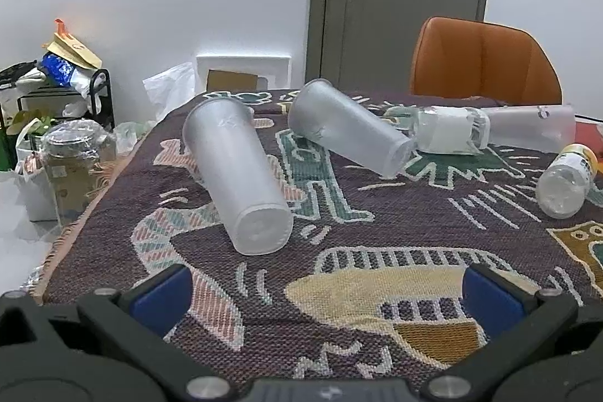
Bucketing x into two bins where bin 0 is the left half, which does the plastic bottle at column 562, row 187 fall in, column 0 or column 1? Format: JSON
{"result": "column 1"}

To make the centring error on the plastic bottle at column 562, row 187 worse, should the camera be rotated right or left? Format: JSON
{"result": "left"}

